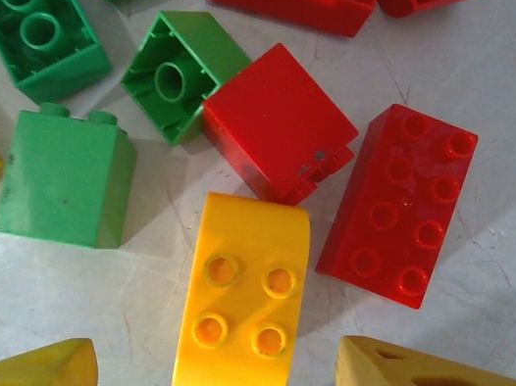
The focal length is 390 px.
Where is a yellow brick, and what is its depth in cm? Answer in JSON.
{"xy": [246, 286], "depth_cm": 10.5}
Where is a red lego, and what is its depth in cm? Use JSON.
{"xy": [386, 238], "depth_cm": 12.5}
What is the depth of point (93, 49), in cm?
12.7
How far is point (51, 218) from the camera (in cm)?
11.4
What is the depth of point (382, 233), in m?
0.125
